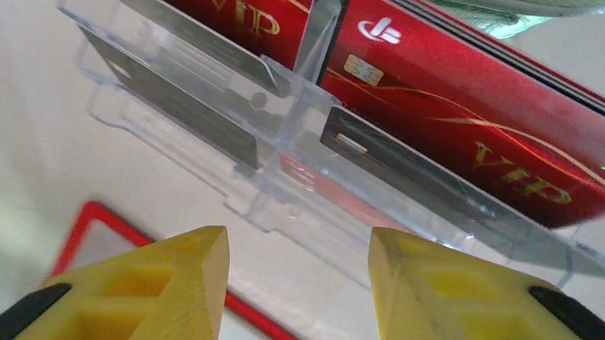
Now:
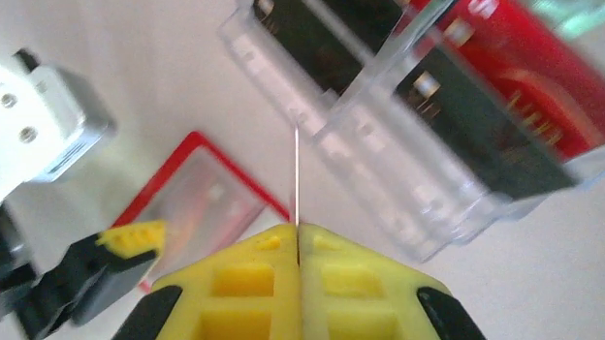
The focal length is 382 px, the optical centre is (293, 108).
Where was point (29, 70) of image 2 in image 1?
out of view
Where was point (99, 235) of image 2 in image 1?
moved
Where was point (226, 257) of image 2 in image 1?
on the gripper
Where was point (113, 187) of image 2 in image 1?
[24, 275]
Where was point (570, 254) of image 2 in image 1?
hidden
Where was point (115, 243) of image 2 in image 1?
moved
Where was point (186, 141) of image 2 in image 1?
[86, 216]
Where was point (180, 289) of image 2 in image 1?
on the gripper
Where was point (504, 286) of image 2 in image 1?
out of view
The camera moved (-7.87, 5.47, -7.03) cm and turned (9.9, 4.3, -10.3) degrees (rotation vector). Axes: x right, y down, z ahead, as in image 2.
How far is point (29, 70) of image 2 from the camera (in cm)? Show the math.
Match in image 1: out of view, so can't triangulate
Estimated depth ≈ 16.3 cm
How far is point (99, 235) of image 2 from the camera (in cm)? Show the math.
Match in image 1: it moved, so can't triangulate
Estimated depth ≈ 20.1 cm
